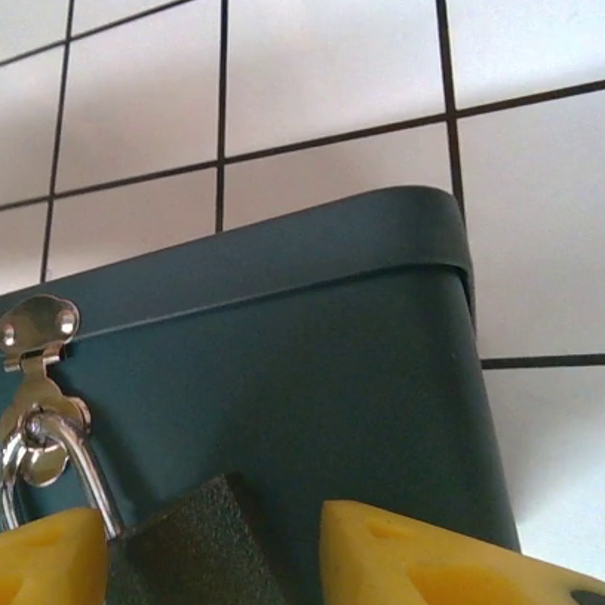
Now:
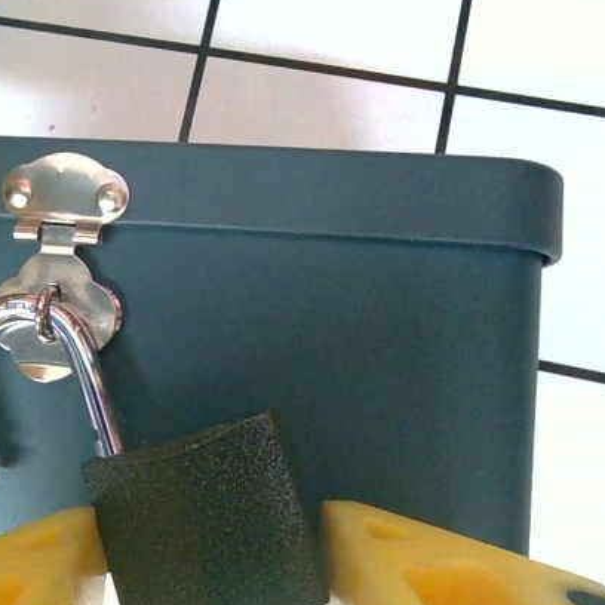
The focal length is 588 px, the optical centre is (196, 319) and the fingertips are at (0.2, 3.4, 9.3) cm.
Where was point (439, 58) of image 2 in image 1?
[434, 96]
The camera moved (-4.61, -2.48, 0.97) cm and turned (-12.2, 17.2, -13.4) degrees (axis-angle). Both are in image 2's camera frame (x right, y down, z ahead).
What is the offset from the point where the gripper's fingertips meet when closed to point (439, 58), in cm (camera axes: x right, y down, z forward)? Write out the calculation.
Same point in image 1: (434, 96)
Lens distortion: small
Corrected for the turn = (434, 96) rotated by (12.2, -17.2, 13.4) degrees = (319, 11)
Disparity in x = 319 - 439 = -120 px
Pixels from centre = 319 - 196 = 123 px
Depth = (focal length × move right - pixels from centre × move ahead) / disparity = (588 × (-4.61) - 123 × 0.97) / (-120) = (-2710.68 - 119.31) / (-120) = -2829.99 / (-120) = 23.6 cm
Right of the camera ≈ 9.9 cm
Down from the camera ≈ -10.6 cm
From the fingertips = (right, down, depth) - fingertips = (9.9, -10.6, 23.6) - (0.2, 3.4, 9.3) = (9.7, -14.0, 14.3) cm
Would closing now pinch that exact spot? no
